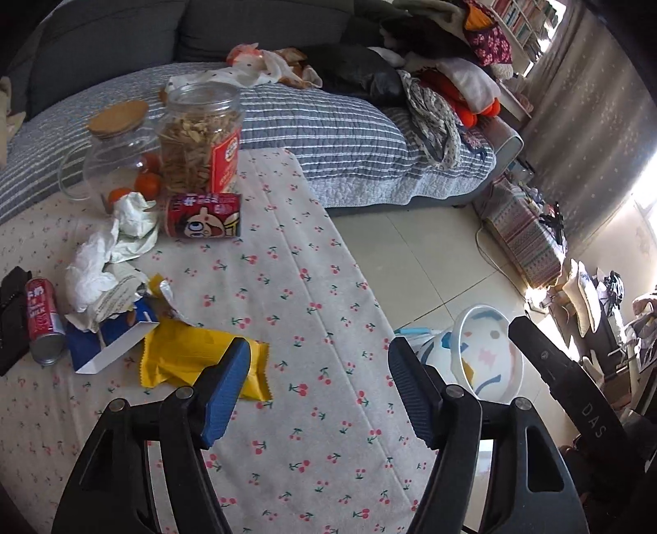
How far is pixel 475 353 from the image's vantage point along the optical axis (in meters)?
0.454

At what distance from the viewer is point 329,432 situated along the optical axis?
0.683 ft

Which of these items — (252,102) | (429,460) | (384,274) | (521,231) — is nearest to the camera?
(429,460)

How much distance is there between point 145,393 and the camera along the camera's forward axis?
17.3 centimetres

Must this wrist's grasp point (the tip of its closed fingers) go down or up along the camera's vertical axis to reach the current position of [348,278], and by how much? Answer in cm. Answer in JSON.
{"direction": "up", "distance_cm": 3.2}

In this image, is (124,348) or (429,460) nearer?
(124,348)

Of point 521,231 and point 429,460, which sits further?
point 521,231

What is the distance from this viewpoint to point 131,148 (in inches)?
8.21

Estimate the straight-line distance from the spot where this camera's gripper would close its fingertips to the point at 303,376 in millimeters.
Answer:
120

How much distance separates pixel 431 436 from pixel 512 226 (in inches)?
56.45

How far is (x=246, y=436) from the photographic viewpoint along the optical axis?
186 mm

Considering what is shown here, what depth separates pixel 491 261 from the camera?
104.8 cm

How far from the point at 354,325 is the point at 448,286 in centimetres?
70.2

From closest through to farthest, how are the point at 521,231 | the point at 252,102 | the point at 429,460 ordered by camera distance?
the point at 429,460 → the point at 252,102 → the point at 521,231

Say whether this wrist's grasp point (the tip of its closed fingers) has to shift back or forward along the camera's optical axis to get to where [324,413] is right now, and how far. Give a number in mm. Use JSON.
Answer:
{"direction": "forward", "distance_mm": 87}

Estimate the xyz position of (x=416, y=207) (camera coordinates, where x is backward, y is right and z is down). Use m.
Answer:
(-0.989, 0.401, -0.292)

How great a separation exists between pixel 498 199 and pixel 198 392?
4.975 ft

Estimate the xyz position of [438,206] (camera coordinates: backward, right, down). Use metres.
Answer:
(-1.081, 0.557, -0.335)

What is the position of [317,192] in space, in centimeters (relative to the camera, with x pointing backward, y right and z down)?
(-59.3, -0.9, -20.6)

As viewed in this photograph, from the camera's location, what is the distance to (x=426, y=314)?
74.2cm

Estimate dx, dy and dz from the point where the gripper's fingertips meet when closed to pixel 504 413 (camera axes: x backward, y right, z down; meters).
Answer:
(0.070, 0.064, 0.012)

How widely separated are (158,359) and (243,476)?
13.0 centimetres

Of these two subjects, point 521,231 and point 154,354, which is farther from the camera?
point 521,231

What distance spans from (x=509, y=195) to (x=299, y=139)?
48.16 inches

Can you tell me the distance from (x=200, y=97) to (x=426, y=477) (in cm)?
48.8

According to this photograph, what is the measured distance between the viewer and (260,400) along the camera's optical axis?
8.13 inches

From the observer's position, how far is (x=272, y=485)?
16.5 cm
